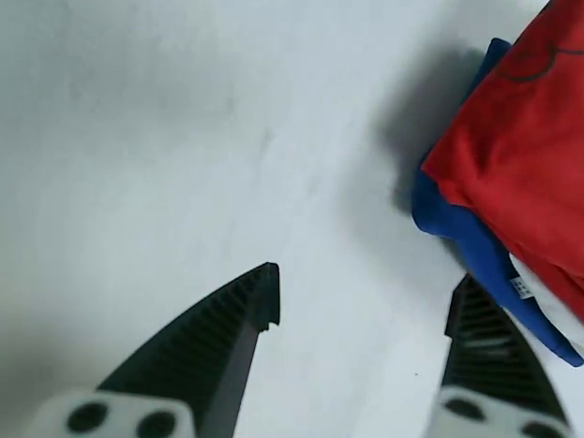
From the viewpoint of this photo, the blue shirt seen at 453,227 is 228 millimetres away.
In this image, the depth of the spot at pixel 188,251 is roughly 241 millimetres.
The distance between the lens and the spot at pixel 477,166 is 195 millimetres.
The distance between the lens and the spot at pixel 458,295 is 112 millimetres.
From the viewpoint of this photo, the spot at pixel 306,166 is 248 millimetres away.
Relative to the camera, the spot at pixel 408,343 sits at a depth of 256 millimetres.
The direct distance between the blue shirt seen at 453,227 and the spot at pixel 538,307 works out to 75 millimetres.
